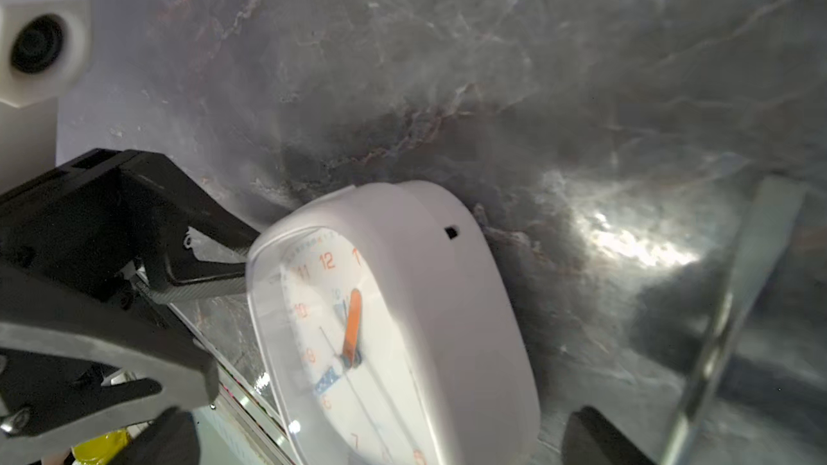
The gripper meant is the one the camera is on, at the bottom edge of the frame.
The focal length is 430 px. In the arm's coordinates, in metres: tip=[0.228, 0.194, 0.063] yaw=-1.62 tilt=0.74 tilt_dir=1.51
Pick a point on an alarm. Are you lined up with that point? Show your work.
Alarm: pixel (395, 327)
Spot straight below the gripper: (410, 401)
Gap right in the image ≈ -0.007 m
Gap up in the image ≈ 0.017 m
Image right, in the arm's axes = (cos(yaw), sin(yaw)) = (cos(-1.62), sin(-1.62)) = (-0.049, -0.999)
Image up, in the arm's axes = (-sin(yaw), cos(yaw)) = (0.999, -0.049)
Move = gap right · image right + gap up · image up = -0.007 · (-0.049, -0.999) + 0.017 · (0.999, -0.049) = (0.017, 0.006) m
New position = tip + move = (0.228, 0.194) + (0.017, 0.006) = (0.245, 0.200) m
Distance to move = √(0.017² + 0.006²) = 0.018 m
Lined up (within 0.02 m)? 0.018 < 0.02, so yes
